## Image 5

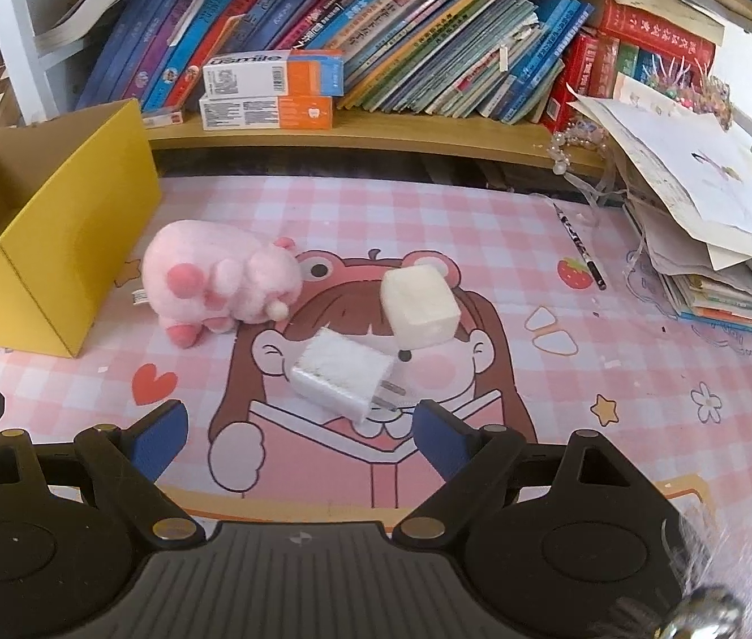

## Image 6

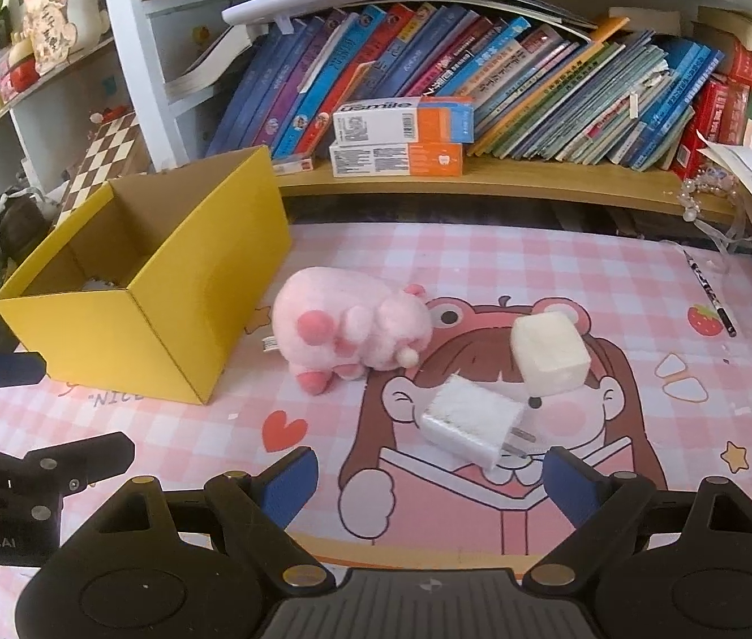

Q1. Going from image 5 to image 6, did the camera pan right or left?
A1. Left.

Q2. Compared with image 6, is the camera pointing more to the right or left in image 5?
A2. Right.

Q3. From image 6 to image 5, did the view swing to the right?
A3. Yes.

